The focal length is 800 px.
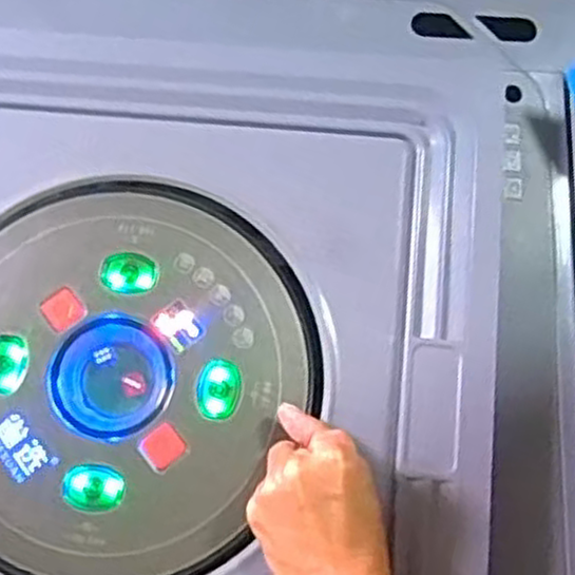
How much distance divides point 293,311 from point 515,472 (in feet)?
0.560

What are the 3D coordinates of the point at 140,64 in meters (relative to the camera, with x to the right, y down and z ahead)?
(-0.094, -0.143, 0.508)

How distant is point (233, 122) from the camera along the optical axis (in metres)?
0.502

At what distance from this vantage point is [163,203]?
0.494 metres

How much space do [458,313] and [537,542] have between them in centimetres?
14.8

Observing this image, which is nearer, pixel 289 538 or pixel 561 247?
pixel 289 538

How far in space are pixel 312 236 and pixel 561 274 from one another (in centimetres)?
16.0

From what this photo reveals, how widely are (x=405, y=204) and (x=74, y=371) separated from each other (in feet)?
0.729

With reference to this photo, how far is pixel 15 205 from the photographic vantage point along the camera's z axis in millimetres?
494

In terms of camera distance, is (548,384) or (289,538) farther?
(548,384)

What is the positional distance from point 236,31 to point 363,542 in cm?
32.5

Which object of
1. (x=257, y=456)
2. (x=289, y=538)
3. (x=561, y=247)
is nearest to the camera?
(x=289, y=538)

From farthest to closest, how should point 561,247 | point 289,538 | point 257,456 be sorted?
point 561,247 → point 257,456 → point 289,538

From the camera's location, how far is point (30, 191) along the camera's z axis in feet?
1.633

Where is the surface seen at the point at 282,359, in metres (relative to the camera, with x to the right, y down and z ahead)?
(-0.003, 0.042, 0.472)

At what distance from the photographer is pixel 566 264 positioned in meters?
0.505

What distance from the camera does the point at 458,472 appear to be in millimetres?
442

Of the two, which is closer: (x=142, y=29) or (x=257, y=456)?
(x=257, y=456)

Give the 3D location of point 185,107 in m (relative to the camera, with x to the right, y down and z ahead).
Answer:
(-0.065, -0.115, 0.504)

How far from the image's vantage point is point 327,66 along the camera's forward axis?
506mm

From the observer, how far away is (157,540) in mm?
447

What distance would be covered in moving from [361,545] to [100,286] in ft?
0.695

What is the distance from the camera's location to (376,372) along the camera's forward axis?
18.22 inches
